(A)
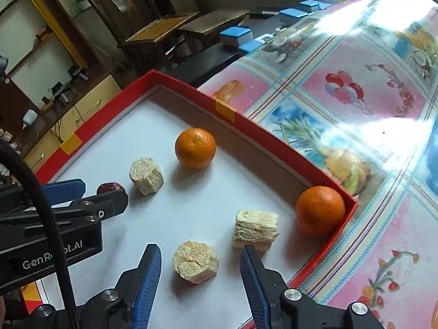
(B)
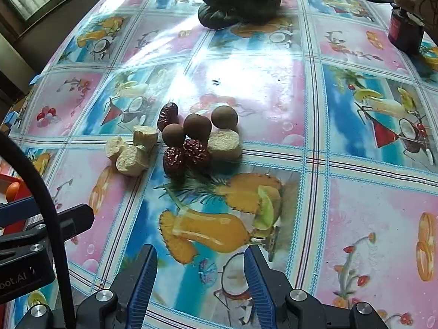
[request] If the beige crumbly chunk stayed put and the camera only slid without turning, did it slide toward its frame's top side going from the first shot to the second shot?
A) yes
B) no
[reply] B) no
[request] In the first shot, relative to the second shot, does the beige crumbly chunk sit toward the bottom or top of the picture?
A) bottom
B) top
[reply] A) bottom
